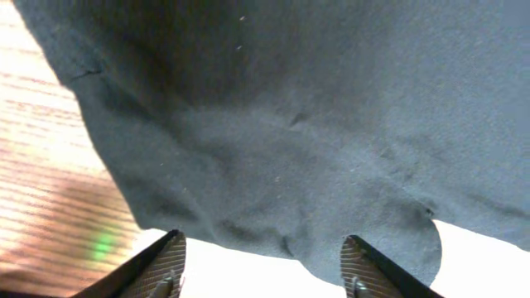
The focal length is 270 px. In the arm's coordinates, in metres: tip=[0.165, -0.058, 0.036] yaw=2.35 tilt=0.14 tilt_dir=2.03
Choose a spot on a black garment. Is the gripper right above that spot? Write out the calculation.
Black garment: at (304, 123)
Spot straight below the gripper: (252, 170)
Error right in the image ≈ 0.025 m
Error up in the image ≈ 0.026 m
Image right, in the arm's axes = (cos(yaw), sin(yaw)) = (cos(2.35), sin(2.35)) = (-0.703, 0.711)
Image up, in the arm's axes = (-sin(yaw), cos(yaw)) = (-0.711, -0.703)
Move = error right * image right + error up * image up = 0.025 * (-0.703, 0.711) + 0.026 * (-0.711, -0.703) = (-0.036, -0.001) m
Goal = tip + move = (0.165, -0.058) + (-0.036, -0.001) = (0.129, -0.059) m
Length of the move = sqrt((-0.036)^2 + (-0.001)^2) = 0.036 m
Lined up (within 0.02 m)? 0.036 >= 0.02, so no
